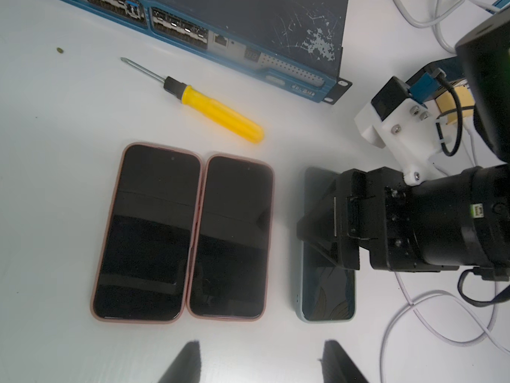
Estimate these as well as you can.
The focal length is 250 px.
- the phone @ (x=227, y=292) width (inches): 2.8
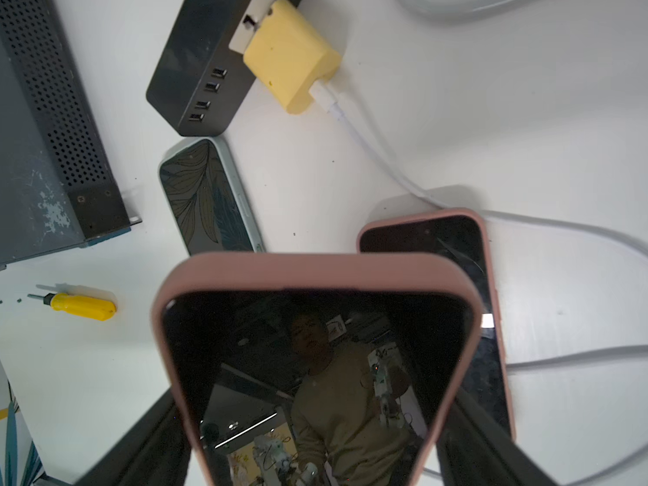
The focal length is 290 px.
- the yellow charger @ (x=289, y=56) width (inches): 1.8
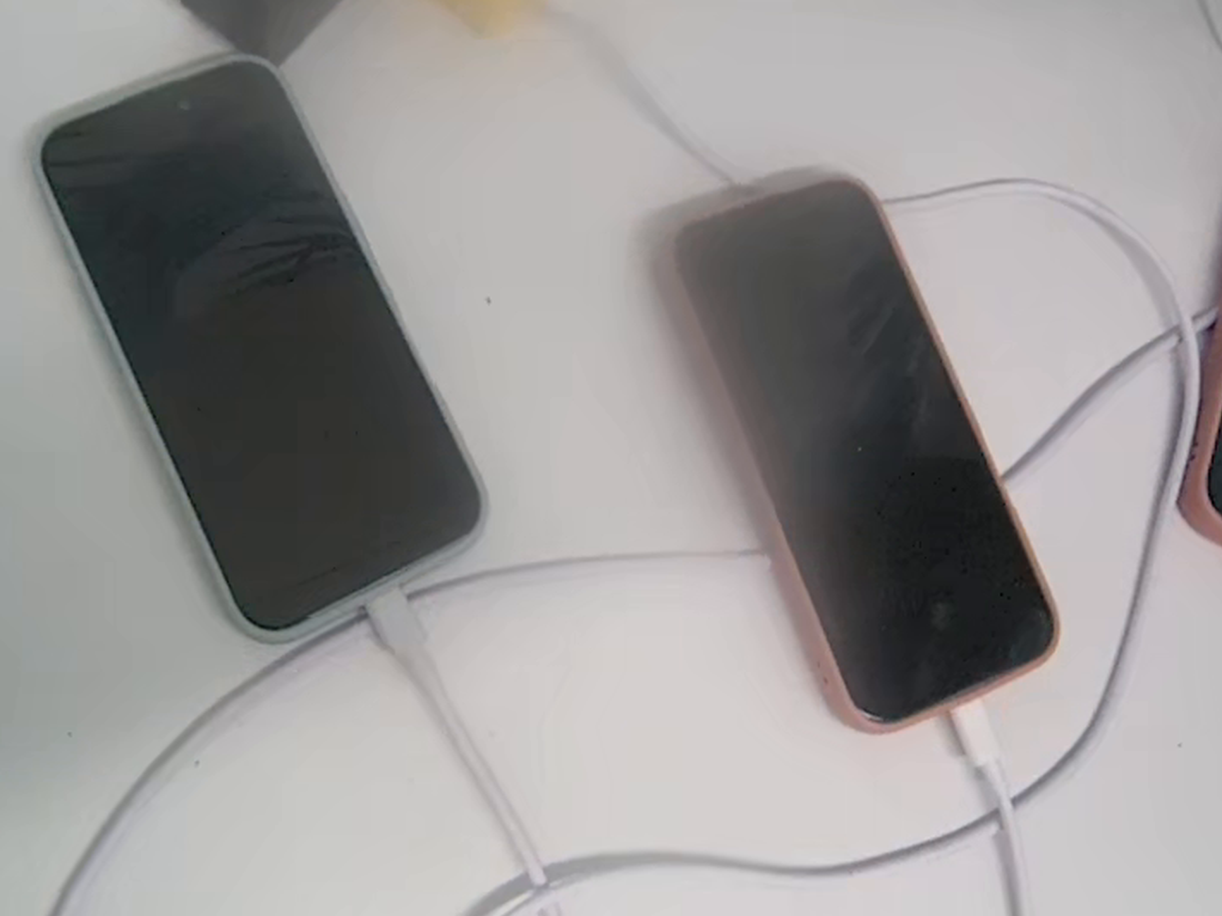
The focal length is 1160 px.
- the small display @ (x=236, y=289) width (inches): 2.7
